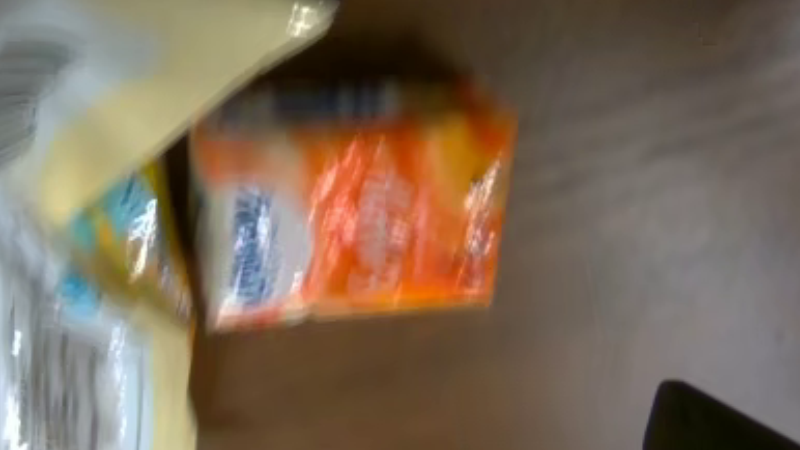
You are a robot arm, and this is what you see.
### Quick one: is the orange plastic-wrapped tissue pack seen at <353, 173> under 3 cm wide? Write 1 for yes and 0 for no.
0

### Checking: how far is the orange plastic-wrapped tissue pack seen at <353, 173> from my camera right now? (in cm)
15.1 cm

